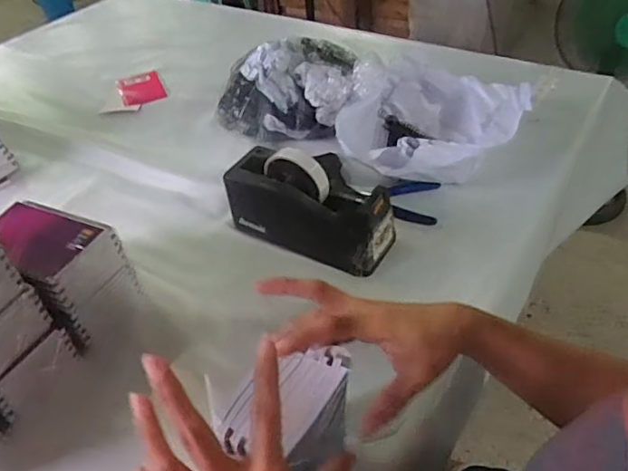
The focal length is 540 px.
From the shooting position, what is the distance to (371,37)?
110.2 centimetres

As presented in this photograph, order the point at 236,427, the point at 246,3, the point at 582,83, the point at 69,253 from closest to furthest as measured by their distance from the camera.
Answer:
the point at 236,427, the point at 69,253, the point at 582,83, the point at 246,3

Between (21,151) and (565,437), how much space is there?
33.42 inches

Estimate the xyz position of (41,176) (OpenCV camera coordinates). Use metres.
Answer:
(-0.417, -0.091, 0.821)

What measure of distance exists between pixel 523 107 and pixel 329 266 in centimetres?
36.5

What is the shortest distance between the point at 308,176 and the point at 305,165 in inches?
0.50

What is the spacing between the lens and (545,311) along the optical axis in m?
1.49

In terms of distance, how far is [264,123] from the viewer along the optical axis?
31.85 inches

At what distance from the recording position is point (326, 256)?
25.07 inches

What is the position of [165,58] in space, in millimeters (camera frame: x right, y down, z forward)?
(-300, -358, 1084)

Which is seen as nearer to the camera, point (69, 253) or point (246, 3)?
point (69, 253)

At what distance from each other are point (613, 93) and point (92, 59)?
1.01 meters

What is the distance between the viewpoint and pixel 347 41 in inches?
44.17

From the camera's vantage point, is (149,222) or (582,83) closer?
(149,222)

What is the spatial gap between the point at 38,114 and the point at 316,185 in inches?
24.68

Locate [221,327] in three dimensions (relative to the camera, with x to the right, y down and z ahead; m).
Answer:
(-0.102, 0.102, 0.593)

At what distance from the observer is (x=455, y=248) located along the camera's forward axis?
0.67m

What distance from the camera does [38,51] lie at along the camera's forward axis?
3.995 ft

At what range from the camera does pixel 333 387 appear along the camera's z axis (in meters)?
0.38

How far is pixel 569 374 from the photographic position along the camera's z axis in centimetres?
40.2

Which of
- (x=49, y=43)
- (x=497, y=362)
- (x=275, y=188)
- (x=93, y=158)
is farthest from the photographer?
(x=49, y=43)

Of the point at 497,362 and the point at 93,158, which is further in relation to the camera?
the point at 93,158

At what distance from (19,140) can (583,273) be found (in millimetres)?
1490
